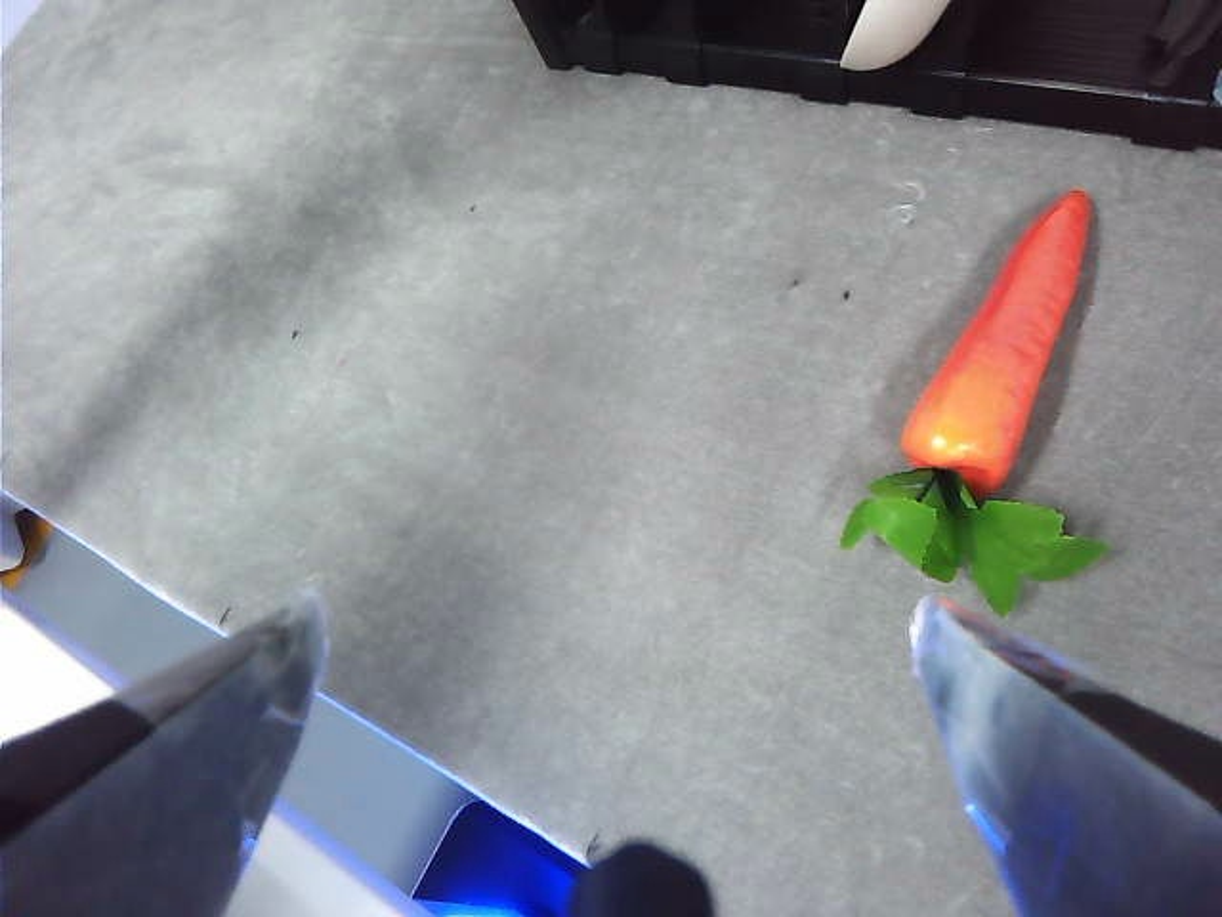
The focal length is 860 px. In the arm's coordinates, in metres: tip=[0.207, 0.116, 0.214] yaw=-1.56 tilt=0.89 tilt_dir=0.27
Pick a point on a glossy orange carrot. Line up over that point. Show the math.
Glossy orange carrot: pixel (999, 352)
Spot straight below the gripper: (789, 787)
Offset right in the picture ≈ 0.093 m
Offset up in the picture ≈ 0.142 m
Picture right, in the arm's axes = (cos(yaw), sin(yaw)) = (cos(-1.56), sin(-1.56)) = (0.011, -1.000)
Picture up, in the arm's axes = (-sin(yaw), cos(yaw)) = (1.000, 0.011)
Move = offset right × picture right + offset up × picture up = 0.093 × (0.011, -1.000) + 0.142 × (1.000, 0.011) = (0.143, -0.091) m
New position = tip + move = (0.207, 0.116) + (0.143, -0.091) = (0.350, 0.025) m
Length of the move = √(0.143² + (-0.091)²) = 0.169 m
Lined up to begin with (within 0.02 m)? 0.169 ≥ 0.02, so no
